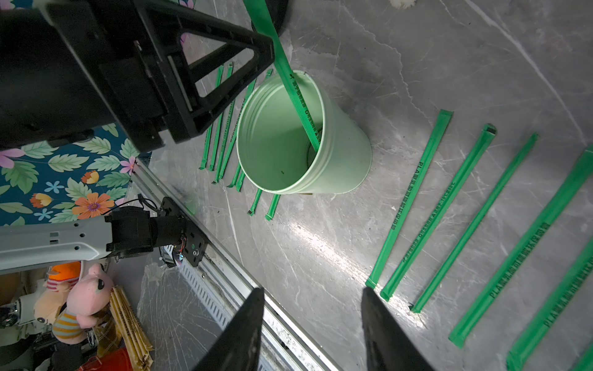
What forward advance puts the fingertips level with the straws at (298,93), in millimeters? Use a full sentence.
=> Measured along the approach axis, the fingertips are short of the straws at (298,93) by 143mm.
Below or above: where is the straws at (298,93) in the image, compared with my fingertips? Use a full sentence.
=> In the image, the straws at (298,93) is above the fingertips.
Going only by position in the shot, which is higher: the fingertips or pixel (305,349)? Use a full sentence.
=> The fingertips are higher in the shot.
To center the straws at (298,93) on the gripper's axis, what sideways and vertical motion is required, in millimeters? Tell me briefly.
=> Move the gripper 8mm to the left and 69mm up.
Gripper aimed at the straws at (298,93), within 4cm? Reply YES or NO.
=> NO
